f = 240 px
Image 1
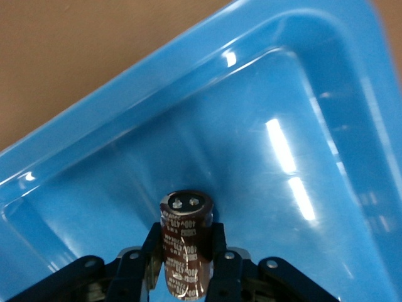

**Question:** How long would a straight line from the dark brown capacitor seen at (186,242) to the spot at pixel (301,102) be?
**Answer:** approximately 9.9 centimetres

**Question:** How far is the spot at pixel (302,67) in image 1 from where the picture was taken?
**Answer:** approximately 12.5 centimetres

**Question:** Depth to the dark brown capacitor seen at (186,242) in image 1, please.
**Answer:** approximately 13.2 centimetres

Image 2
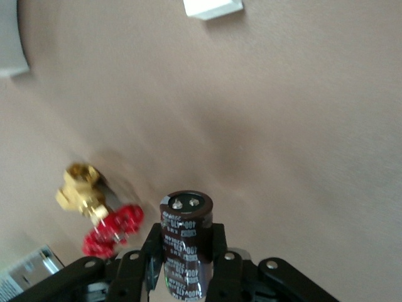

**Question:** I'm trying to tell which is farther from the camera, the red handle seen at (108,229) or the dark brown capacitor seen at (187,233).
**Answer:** the red handle

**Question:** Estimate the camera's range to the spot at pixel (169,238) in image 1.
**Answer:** approximately 13.6 centimetres

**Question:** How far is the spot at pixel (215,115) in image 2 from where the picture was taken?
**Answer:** approximately 16.6 centimetres

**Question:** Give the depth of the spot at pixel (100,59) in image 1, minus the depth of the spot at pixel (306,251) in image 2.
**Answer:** -4.6 centimetres

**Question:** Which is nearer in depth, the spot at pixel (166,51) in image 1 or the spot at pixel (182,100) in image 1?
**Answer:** the spot at pixel (166,51) in image 1

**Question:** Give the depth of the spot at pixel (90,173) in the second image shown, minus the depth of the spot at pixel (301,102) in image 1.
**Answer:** 7.2 centimetres

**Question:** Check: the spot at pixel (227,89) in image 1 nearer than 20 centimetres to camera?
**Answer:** yes

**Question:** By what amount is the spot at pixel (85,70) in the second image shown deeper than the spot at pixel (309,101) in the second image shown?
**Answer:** approximately 3.6 centimetres

